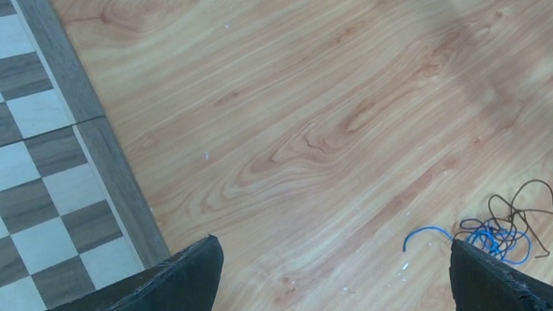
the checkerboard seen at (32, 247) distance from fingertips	24.1 cm
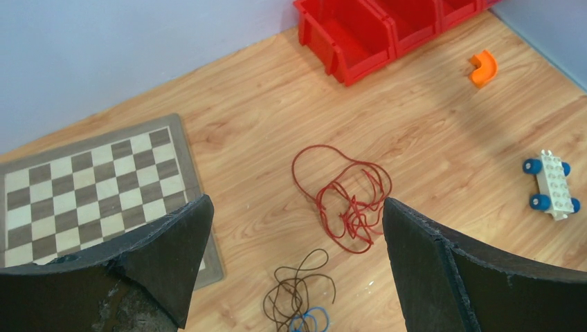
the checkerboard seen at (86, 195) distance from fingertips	43.7 cm
